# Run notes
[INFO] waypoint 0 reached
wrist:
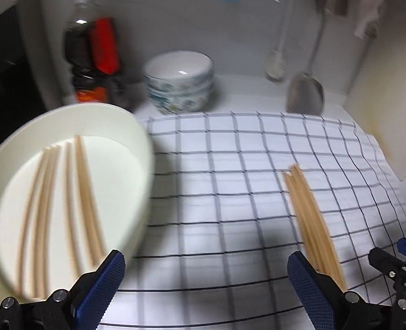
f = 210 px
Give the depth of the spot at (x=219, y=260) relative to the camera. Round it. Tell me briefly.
The spot at (x=219, y=260) sits 8 inches from the camera.
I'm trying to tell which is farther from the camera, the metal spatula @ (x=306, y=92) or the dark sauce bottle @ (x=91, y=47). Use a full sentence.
Of the pair the metal spatula @ (x=306, y=92) and the dark sauce bottle @ (x=91, y=47), the one farther out is the metal spatula.
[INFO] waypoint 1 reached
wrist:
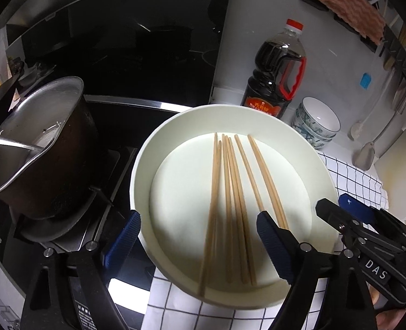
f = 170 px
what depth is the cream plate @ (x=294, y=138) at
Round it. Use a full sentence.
The cream plate @ (x=294, y=138) appears at a camera distance of 10 inches.
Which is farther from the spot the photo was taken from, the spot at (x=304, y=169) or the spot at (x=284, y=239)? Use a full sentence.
Comparing how far the spot at (x=304, y=169) and the spot at (x=284, y=239) are from the camera, the farther is the spot at (x=304, y=169).
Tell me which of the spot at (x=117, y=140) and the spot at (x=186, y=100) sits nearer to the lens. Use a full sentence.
Comparing the spot at (x=117, y=140) with the spot at (x=186, y=100), the nearer to the camera is the spot at (x=117, y=140).
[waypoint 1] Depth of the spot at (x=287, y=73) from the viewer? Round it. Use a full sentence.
The distance from the camera to the spot at (x=287, y=73) is 10 inches.
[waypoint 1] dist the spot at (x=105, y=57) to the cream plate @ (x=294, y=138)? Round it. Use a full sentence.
In the real scene, the spot at (x=105, y=57) and the cream plate @ (x=294, y=138) are separated by 17 inches, point to point.
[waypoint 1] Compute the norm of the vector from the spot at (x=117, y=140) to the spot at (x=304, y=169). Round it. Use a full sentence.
The spot at (x=117, y=140) and the spot at (x=304, y=169) sit about 14 inches from each other.
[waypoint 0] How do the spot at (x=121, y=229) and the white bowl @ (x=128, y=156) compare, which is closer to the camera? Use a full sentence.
In the depth comparison of the spot at (x=121, y=229) and the white bowl @ (x=128, y=156), the closer one is the spot at (x=121, y=229).
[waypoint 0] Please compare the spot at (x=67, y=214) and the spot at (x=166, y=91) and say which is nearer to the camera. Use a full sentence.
Of the spot at (x=67, y=214) and the spot at (x=166, y=91), nearest the camera position is the spot at (x=67, y=214).
